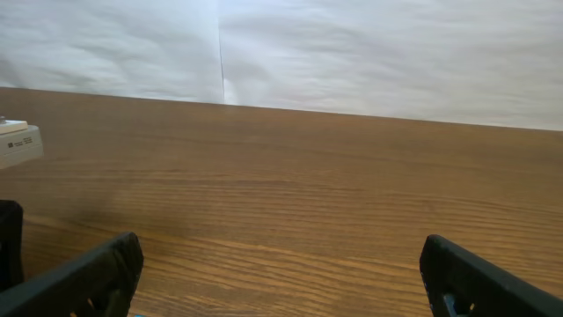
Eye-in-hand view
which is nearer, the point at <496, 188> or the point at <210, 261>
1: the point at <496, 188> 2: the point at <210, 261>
2
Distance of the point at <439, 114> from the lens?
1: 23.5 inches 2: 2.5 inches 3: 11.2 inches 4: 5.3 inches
1
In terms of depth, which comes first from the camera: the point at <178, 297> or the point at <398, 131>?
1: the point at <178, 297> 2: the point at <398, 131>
1
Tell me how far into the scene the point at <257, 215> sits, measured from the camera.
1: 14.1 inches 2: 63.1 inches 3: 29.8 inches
1
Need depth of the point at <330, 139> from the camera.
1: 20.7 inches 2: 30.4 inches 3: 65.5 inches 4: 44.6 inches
1
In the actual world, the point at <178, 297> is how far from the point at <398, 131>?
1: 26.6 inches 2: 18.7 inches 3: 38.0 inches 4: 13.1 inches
2
